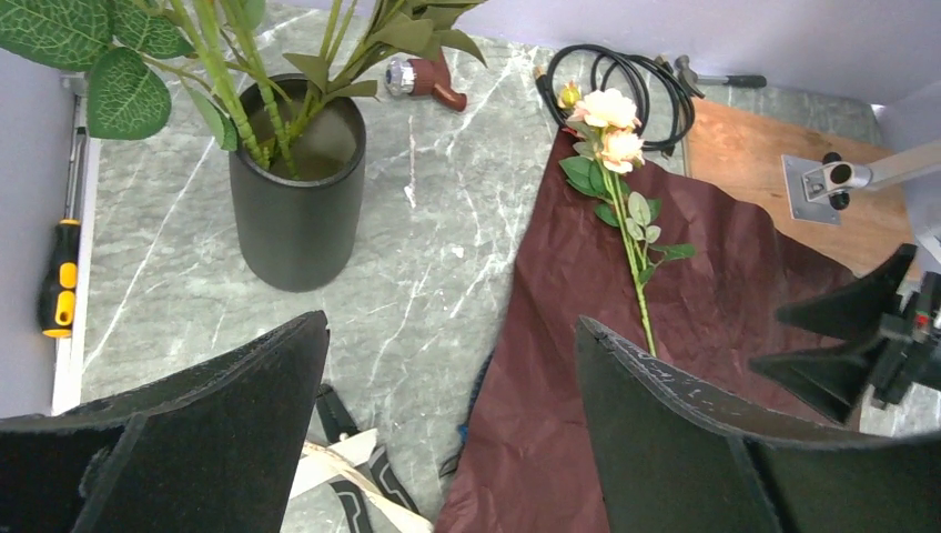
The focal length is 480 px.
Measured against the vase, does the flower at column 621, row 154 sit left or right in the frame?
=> right
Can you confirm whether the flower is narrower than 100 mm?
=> yep
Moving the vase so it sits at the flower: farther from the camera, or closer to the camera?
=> farther
